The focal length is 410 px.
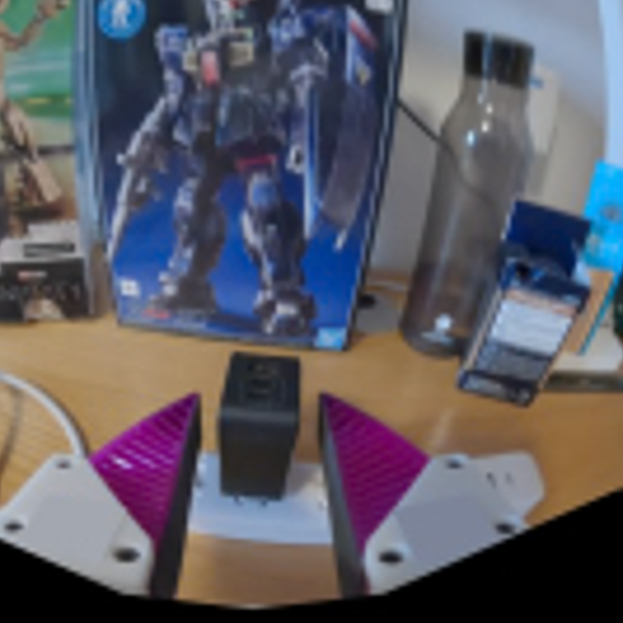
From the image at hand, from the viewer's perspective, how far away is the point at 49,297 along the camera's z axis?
288 mm

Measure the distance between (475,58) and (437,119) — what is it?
0.156 metres

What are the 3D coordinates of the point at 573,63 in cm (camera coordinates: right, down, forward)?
(32.6, -26.2, 33.5)

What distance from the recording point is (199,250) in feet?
0.881

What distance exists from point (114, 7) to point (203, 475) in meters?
0.264

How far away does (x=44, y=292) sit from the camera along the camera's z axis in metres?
0.284

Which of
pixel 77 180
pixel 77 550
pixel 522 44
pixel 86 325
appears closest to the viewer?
pixel 77 550

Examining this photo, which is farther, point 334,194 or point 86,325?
point 86,325

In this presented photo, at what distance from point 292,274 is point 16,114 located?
0.233 meters

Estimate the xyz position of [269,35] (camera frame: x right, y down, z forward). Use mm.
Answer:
(-19, -148, 185)

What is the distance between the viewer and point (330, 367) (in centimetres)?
31.4

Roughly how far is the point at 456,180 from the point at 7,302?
1.201 feet

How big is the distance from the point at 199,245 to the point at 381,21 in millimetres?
184

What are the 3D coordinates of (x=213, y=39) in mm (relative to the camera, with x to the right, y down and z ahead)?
(-51, -148, 184)

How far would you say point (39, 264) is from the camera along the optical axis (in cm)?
27.2

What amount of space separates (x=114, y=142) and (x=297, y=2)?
0.465ft

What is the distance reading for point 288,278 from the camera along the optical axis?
283mm

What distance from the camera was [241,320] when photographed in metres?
0.306

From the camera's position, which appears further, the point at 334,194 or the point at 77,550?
the point at 334,194

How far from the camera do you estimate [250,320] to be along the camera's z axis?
1.003 feet

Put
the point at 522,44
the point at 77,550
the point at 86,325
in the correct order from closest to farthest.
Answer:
1. the point at 77,550
2. the point at 522,44
3. the point at 86,325

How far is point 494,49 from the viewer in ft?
0.699

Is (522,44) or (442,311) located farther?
(442,311)
